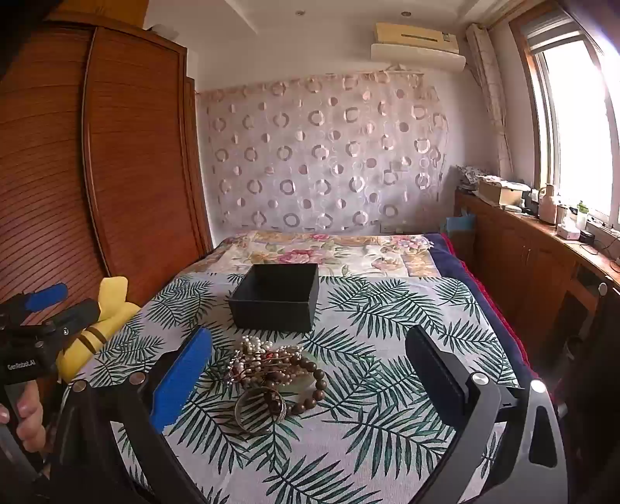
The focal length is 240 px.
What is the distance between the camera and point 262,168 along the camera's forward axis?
2.099 metres

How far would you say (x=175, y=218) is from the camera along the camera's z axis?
1199 millimetres

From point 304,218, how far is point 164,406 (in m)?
2.235

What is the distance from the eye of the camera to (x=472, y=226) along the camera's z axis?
157.7cm

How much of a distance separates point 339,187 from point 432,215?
92.2 cm

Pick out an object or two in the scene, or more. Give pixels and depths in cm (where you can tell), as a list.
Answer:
- brown bead bracelet (310,388)
- open black box (276,298)
- leaf-print cloth (387,328): 34.3 cm
- metal bangle (257,411)
- wooden cabinet (542,248)
- floral bedspread (329,252): 134.6 cm

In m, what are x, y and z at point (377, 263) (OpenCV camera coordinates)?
(0.345, 0.013, 1.173)

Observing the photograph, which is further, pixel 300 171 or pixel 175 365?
pixel 300 171

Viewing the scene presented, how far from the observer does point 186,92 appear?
107.0 centimetres

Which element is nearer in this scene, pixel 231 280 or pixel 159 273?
pixel 231 280

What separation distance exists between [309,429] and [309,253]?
45.77 inches

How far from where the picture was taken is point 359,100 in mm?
1713

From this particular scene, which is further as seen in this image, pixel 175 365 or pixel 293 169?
pixel 293 169

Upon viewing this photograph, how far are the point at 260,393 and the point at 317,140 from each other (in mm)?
2081

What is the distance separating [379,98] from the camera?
167.4 centimetres

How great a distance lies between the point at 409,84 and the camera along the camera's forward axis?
1557 millimetres

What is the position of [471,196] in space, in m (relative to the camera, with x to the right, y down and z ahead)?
(1.362, -0.545, 1.617)

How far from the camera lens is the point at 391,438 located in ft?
0.610
